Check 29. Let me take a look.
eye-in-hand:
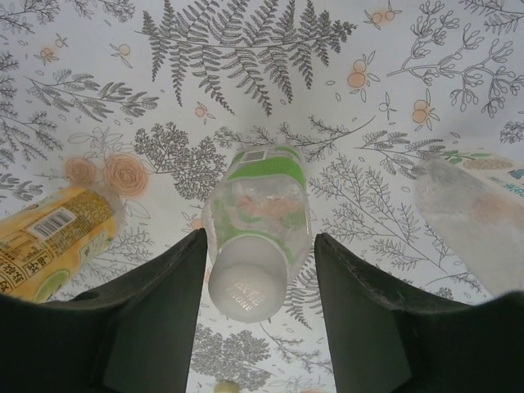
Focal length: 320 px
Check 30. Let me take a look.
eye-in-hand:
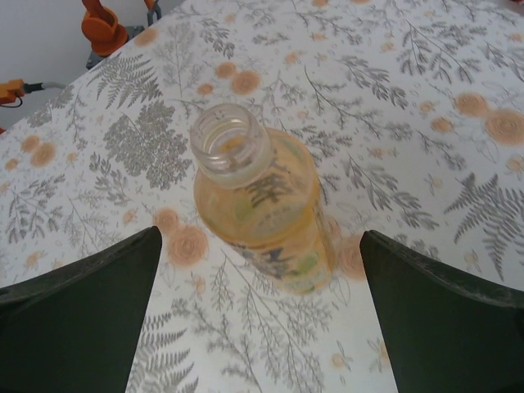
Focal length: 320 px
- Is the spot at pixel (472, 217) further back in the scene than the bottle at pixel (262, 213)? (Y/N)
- Y.
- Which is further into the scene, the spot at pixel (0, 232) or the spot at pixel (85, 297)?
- My answer is the spot at pixel (0, 232).
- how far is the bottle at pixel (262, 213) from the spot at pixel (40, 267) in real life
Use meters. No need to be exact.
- I get 0.36 metres.
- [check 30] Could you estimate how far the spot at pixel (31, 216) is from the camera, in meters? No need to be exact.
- Looks like 0.41 metres.
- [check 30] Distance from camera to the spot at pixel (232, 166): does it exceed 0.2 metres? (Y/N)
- N.
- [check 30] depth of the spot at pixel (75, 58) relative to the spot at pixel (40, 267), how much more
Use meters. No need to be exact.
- My estimate is 0.18 metres.
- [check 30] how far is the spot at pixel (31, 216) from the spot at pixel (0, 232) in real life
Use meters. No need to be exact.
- Looks like 0.05 metres.
